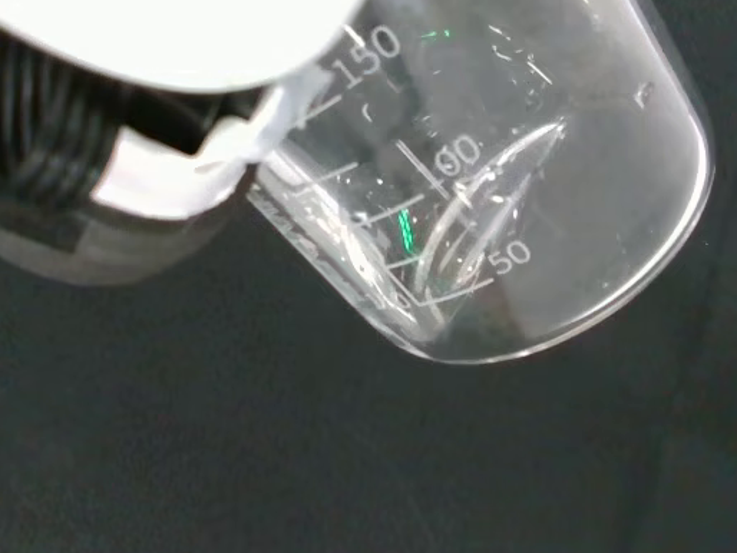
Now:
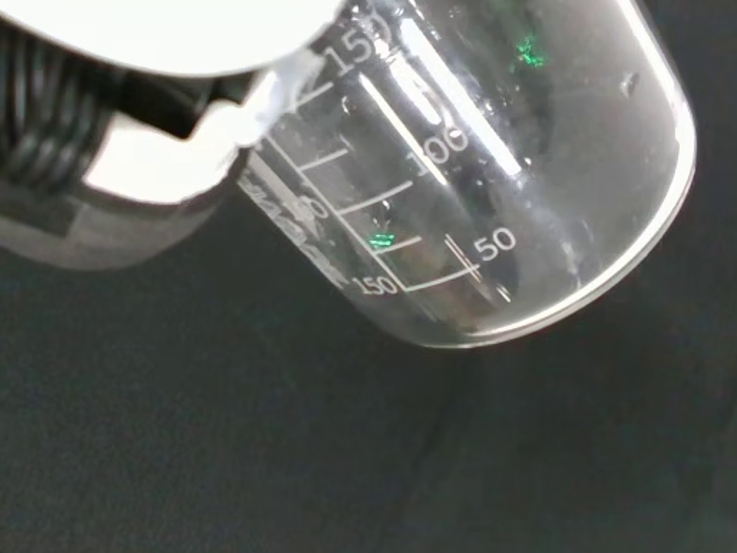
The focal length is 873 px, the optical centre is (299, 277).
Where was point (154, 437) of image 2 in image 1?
[260, 542]
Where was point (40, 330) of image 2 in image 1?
[125, 416]
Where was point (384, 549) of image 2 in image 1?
out of view
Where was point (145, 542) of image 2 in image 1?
out of view
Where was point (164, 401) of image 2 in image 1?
[268, 499]
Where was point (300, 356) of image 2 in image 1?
[428, 448]
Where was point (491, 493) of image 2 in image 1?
out of view
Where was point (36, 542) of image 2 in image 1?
out of view
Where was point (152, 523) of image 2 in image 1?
out of view
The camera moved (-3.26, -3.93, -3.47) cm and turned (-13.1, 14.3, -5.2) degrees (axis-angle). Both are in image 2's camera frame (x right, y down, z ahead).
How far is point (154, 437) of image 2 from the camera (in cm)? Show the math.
Same point in image 1: (260, 542)
Lens distortion: small
With the camera's turn undone = (260, 542) rotated by (13.1, -14.3, 5.2) degrees = (25, 327)
Parallax in x = 25 - 154 = -129 px
Pixels from centre = 25 - 299 = -274 px
Depth = (focal length * move right - pixels from centre * move ahead) / parallax = (873 * (-3.26) - (-274) * (-3.47)) / (-129) = (-2845.98 - 950.78) / (-129) = -3796.76 / (-129) = 29.4 cm
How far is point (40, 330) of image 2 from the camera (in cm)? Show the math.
Same point in image 1: (125, 416)
Lens distortion: small
With the camera's turn undone = (125, 416) rotated by (13.1, -14.3, 5.2) degrees = (-121, 190)
Parallax in x = -121 - 40 = -161 px
Pixels from centre = -121 - 299 = -420 px
Depth = (focal length * move right - pixels from centre * move ahead) / parallax = (873 * (-3.26) - (-420) * (-3.47)) / (-161) = (-2845.98 - 1457.4) / (-161) = -4303.38 / (-161) = 26.7 cm
